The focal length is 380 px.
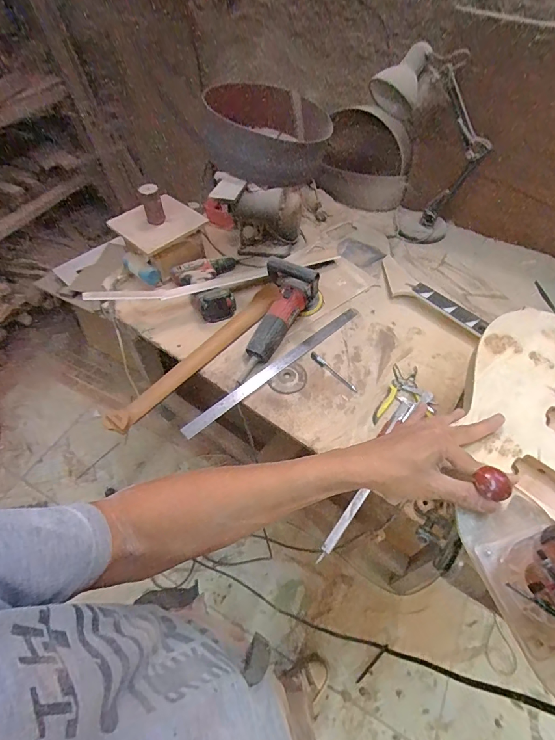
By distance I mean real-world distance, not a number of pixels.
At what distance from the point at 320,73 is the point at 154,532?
1.435 metres

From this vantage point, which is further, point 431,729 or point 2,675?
point 431,729

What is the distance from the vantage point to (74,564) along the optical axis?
278 millimetres

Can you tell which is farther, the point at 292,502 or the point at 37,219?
the point at 37,219

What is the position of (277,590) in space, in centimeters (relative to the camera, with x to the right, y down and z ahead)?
(-0.1, 71.3, 123.1)

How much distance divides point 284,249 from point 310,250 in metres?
0.078

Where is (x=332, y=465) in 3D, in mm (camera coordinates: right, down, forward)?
(52, 90, 358)

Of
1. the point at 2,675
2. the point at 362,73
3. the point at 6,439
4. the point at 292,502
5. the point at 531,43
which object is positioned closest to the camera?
the point at 2,675

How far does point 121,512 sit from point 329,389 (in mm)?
563

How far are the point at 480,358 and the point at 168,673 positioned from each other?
480 mm

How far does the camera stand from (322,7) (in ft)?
3.458

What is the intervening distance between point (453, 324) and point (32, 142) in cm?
168.5

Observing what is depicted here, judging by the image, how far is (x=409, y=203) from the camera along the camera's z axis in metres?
1.218

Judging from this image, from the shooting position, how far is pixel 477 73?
0.854 metres

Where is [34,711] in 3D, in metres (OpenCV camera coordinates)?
(-0.120, 0.168, 0.188)

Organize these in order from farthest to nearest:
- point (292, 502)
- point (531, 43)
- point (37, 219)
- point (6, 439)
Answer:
point (37, 219)
point (6, 439)
point (531, 43)
point (292, 502)

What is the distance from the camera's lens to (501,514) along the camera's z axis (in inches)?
14.52

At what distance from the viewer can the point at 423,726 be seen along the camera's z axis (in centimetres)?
103.2

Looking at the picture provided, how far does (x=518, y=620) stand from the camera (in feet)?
1.061

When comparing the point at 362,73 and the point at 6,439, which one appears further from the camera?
the point at 6,439

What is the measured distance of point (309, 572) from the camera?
48.54 inches

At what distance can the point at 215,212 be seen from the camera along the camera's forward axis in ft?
3.973

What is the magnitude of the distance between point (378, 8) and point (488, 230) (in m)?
0.708
